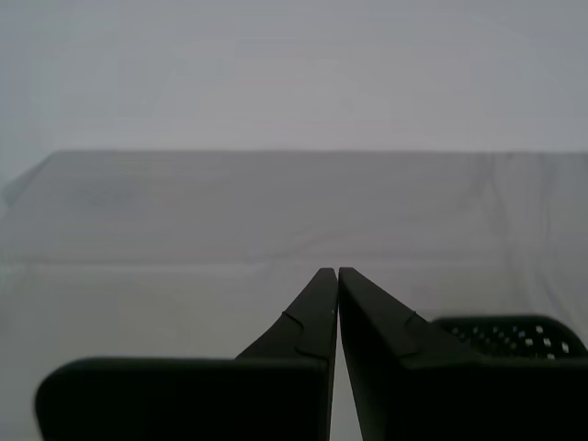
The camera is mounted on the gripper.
Between the spot at (x=567, y=282) and the spot at (x=431, y=68), the one closer to the camera is the spot at (x=567, y=282).
Between the spot at (x=155, y=114) and the spot at (x=332, y=22), the one closer to the camera is the spot at (x=332, y=22).
The camera is separated from the spot at (x=348, y=76) by 48.4 centimetres.
In this image, the depth of the spot at (x=444, y=213) is roughly 47.0 centimetres.
